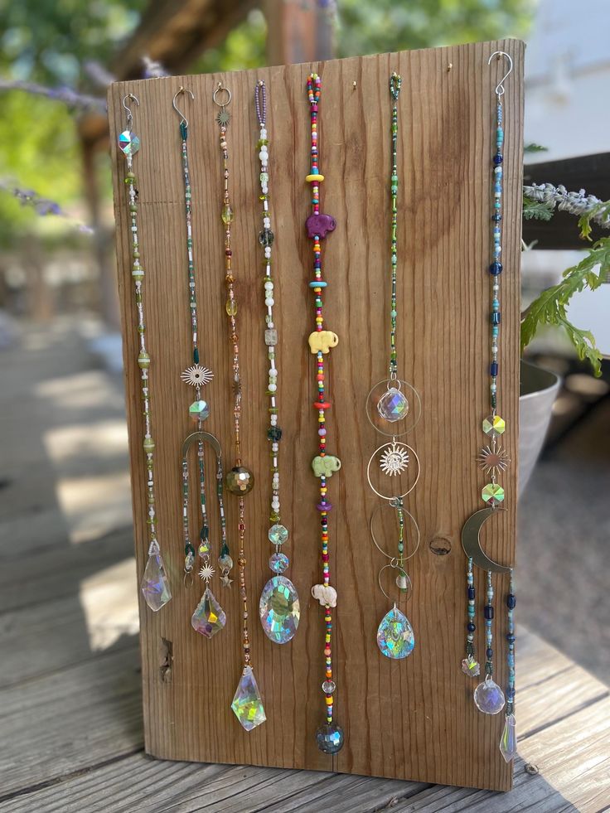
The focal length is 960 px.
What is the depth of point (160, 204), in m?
0.69
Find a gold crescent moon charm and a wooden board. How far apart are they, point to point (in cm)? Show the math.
Gold crescent moon charm: pixel (476, 542), depth ≈ 68.3 cm
Wooden board: pixel (433, 359), depth ≈ 67.6 cm
Gap in the image plane ≈ 13.4 cm
Depth gap = 68.3 − 67.6 = 0.7 cm
Straight-line distance = √(gap in the image plane² + depth gap²) = √(13.4² + 0.7²) = 13.4 cm
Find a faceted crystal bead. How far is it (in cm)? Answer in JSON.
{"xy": [279, 609], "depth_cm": 71.1}
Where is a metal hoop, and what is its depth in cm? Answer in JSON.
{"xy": [379, 545], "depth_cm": 70.0}
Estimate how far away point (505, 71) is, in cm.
63.1
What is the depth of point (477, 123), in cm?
64.2
